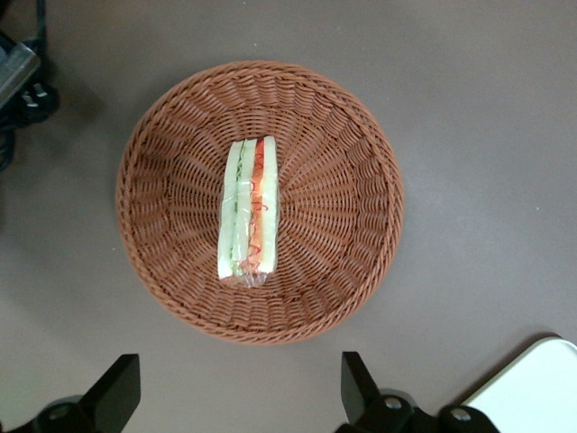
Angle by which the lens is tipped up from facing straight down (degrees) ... 11
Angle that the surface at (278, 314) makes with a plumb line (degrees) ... 30
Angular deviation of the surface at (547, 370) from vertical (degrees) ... 89
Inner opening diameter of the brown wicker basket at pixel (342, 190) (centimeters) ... 27.2
